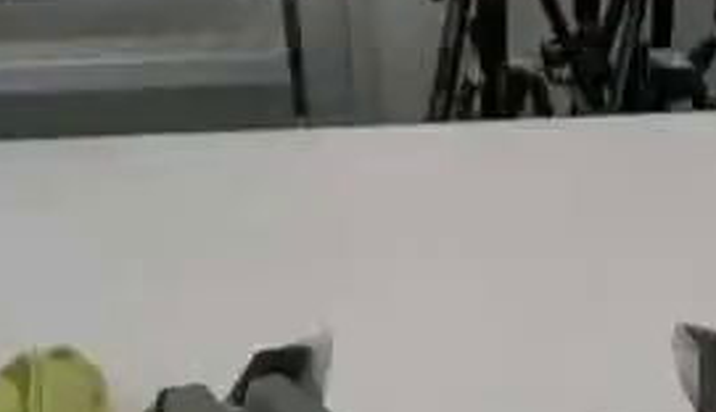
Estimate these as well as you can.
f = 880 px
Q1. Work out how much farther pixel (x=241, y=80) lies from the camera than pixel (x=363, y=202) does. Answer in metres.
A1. 0.575 meters

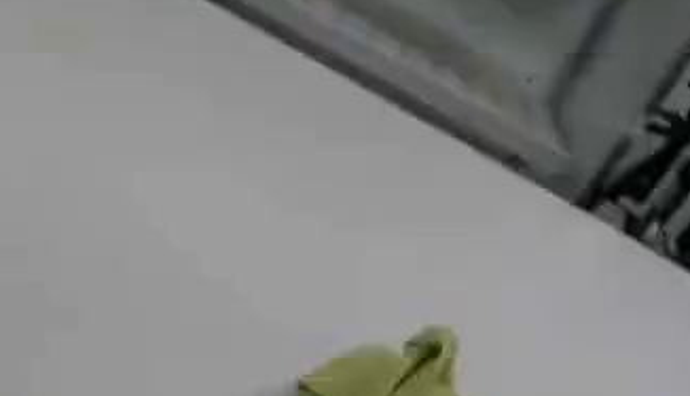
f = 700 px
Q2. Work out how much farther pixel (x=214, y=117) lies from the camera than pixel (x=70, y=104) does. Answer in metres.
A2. 0.069 meters

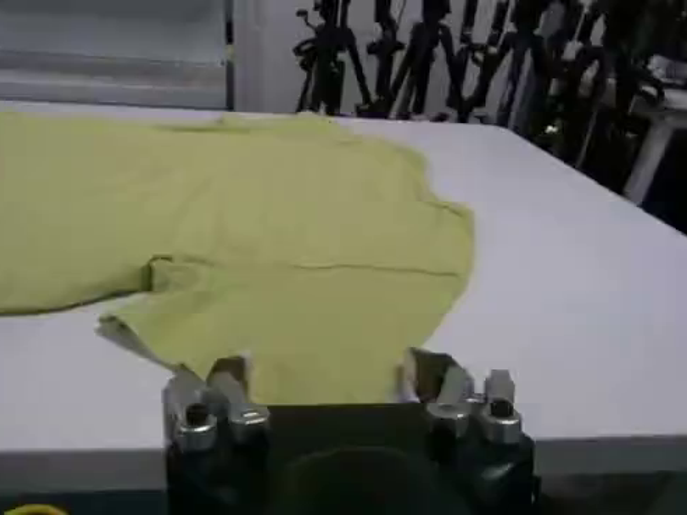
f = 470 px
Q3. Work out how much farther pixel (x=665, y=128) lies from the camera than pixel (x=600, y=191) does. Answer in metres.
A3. 0.781 meters

